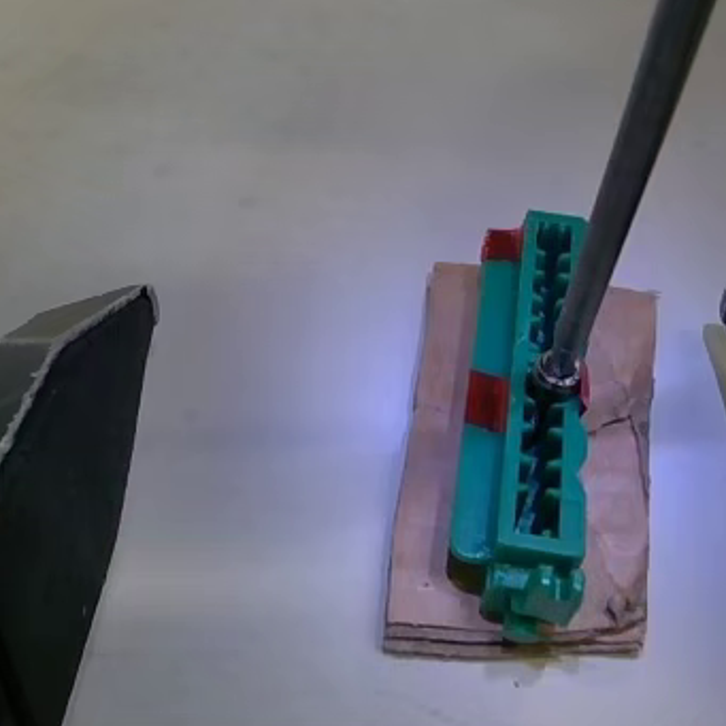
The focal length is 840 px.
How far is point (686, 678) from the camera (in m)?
0.08
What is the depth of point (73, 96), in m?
0.15
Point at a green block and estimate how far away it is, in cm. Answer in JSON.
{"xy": [518, 518], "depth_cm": 7.8}
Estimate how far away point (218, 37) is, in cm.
15.7
